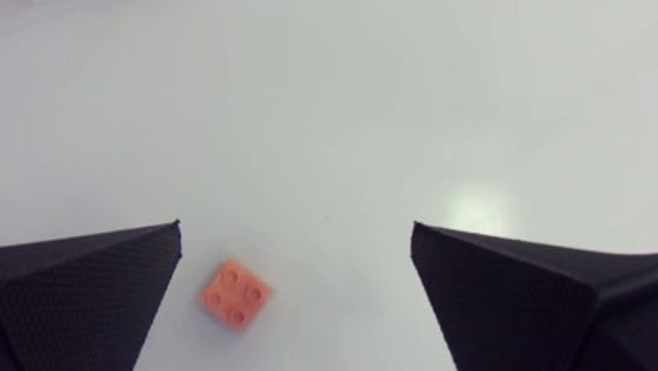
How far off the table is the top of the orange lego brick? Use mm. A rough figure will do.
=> 23
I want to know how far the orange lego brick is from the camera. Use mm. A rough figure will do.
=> 195
